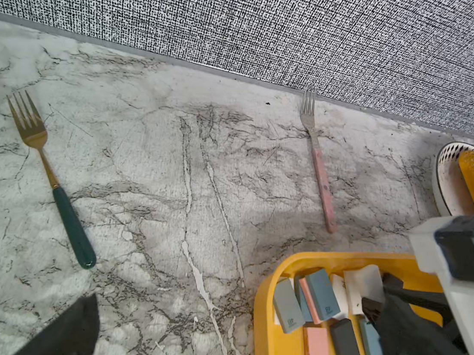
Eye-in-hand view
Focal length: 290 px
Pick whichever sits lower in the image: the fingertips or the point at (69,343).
The point at (69,343).
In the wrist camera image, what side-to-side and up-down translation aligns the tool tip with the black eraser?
120 mm right, 224 mm down.
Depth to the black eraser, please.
307 mm.
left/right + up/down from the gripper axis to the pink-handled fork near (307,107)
120 mm right, 67 mm down.
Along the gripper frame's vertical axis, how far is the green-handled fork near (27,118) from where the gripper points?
27 mm down.
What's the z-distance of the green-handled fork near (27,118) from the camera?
311 mm.
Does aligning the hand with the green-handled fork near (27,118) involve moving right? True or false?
False.
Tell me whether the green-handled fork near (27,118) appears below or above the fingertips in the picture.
Above.
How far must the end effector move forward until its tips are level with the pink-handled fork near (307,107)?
373 mm.
